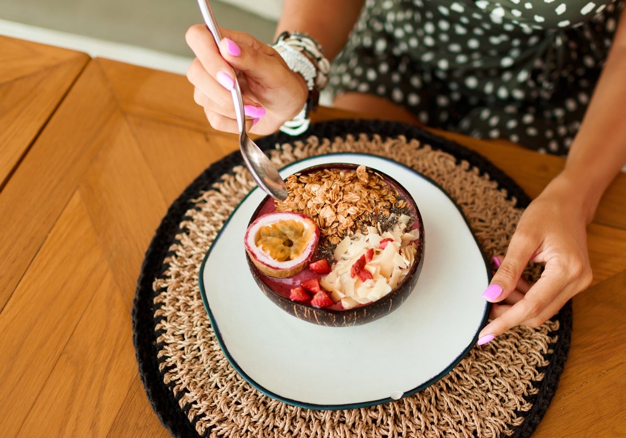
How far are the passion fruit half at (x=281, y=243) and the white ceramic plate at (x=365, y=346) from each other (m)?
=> 0.10 metres
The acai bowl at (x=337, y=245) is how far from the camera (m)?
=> 0.49 metres
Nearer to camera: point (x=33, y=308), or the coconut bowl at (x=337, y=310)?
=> the coconut bowl at (x=337, y=310)
